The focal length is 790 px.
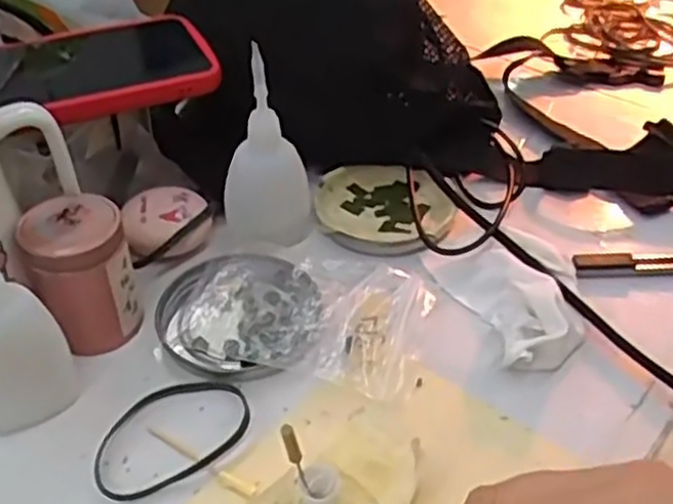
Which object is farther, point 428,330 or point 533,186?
point 533,186

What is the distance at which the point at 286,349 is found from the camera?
37.3 cm

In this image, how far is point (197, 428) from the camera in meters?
0.348

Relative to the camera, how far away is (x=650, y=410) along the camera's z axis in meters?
0.353

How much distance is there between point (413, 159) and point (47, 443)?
0.259 m

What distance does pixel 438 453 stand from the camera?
336mm

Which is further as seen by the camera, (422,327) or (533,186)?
(533,186)

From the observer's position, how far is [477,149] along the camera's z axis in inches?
19.04

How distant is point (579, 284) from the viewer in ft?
1.348

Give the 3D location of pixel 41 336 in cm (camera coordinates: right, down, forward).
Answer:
(-12.3, 3.5, 33.5)

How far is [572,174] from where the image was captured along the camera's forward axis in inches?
18.35

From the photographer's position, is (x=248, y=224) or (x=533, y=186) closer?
(x=248, y=224)

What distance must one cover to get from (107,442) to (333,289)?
0.128 metres

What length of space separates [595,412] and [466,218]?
132 mm

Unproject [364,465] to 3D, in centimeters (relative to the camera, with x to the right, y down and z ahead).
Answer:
(1.0, 7.9, 29.4)

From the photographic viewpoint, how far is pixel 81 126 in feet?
1.361

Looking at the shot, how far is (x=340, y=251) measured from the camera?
42.6cm

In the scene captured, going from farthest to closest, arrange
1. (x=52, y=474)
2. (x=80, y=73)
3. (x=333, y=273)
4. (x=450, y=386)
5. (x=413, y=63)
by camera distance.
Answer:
(x=80, y=73) > (x=413, y=63) > (x=333, y=273) > (x=450, y=386) > (x=52, y=474)

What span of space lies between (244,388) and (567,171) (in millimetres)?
235

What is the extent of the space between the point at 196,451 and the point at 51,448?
64 millimetres

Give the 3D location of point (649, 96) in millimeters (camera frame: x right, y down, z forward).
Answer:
(226, -112, 567)

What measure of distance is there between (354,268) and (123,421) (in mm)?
133

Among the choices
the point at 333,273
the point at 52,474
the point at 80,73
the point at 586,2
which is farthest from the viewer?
the point at 586,2
